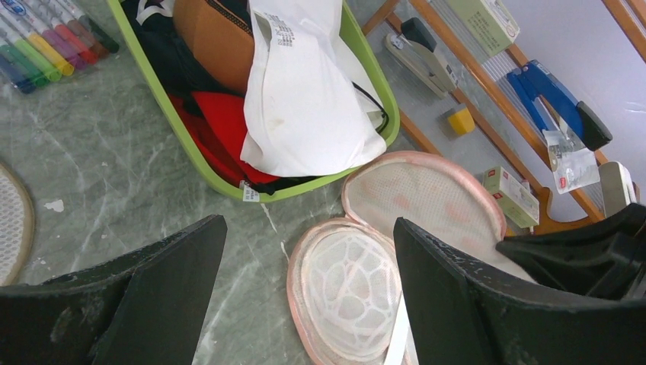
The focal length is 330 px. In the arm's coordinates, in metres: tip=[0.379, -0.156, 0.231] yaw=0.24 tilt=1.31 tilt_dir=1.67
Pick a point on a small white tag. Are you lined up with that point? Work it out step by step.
Small white tag: at (250, 194)
Where the gripper would land if lowered straight down: (211, 274)
Error right in the picture ≈ 0.010 m
Error up in the picture ≈ 0.061 m
Picture right, in the arm's axes = (cos(yaw), sin(yaw)) = (cos(0.24), sin(0.24)) = (0.971, 0.238)
Picture up, in the arm's axes = (-sin(yaw), cos(yaw)) = (-0.238, 0.971)
Move = error right * picture right + error up * picture up = 0.010 * (0.971, 0.238) + 0.061 * (-0.238, 0.971) = (-0.005, 0.062) m
Goal = tip + move = (0.379, -0.156) + (-0.005, 0.062) = (0.374, -0.094) m
Distance to move = sqrt((-0.005)^2 + 0.062^2) = 0.062 m
Lined up (within 0.02 m)? 0.062 >= 0.02, so no
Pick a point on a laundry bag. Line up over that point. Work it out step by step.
Laundry bag: at (411, 185)
Where the gripper would land if lowered straight down: (211, 274)
Error right in the picture ≈ 0.181 m
Error up in the picture ≈ 0.096 m
Picture right, in the arm's axes = (cos(yaw), sin(yaw)) = (cos(0.24), sin(0.24)) = (0.971, 0.238)
Picture up, in the arm's axes = (-sin(yaw), cos(yaw)) = (-0.238, 0.971)
Move = error right * picture right + error up * picture up = 0.181 * (0.971, 0.238) + 0.096 * (-0.238, 0.971) = (0.153, 0.136) m
Goal = tip + move = (0.379, -0.156) + (0.153, 0.136) = (0.532, -0.020) m
Distance to move = sqrt(0.153^2 + 0.136^2) = 0.205 m
Lined up to begin with (within 0.02 m)? 0.205 >= 0.02, so no
